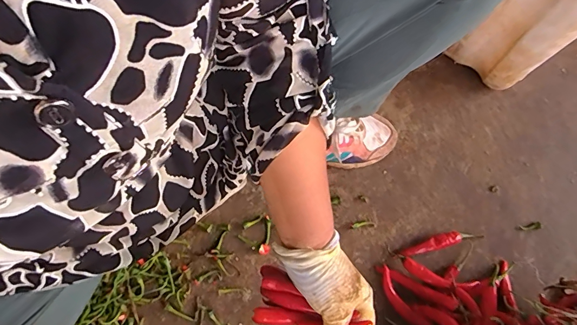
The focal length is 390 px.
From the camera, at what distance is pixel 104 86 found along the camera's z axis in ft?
0.536

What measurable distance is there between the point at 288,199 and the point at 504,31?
1.332 feet

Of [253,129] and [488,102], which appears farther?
[488,102]

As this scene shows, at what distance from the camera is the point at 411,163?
0.617 meters

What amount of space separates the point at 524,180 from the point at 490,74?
0.569ft

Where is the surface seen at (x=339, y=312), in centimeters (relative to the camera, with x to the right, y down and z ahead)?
(4.8, 13.9, 36.2)

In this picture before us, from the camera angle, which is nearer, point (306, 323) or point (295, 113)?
point (295, 113)

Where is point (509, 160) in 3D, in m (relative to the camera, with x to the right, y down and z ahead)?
(0.348, -0.004, 0.613)

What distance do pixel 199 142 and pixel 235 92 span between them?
2.35 inches

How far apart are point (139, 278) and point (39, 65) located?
481 millimetres

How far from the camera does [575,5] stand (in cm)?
42.8

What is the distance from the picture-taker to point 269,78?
0.984 feet

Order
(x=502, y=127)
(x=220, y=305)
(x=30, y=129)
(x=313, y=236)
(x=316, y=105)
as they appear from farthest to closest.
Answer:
(x=502, y=127)
(x=220, y=305)
(x=313, y=236)
(x=316, y=105)
(x=30, y=129)

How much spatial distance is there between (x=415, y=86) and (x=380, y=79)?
11.23 inches

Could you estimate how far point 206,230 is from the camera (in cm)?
59.2

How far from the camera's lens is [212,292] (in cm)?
56.4

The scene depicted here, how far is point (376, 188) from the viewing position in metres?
0.607

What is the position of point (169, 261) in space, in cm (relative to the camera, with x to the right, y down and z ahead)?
(-17.6, 14.7, 57.5)

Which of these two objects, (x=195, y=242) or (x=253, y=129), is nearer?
(x=253, y=129)

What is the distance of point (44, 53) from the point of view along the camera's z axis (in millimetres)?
147

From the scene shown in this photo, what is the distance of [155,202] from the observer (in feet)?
1.120

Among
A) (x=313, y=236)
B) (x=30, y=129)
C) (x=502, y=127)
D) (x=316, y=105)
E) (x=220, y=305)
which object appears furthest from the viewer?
(x=502, y=127)

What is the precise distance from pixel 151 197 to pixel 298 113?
0.145 meters
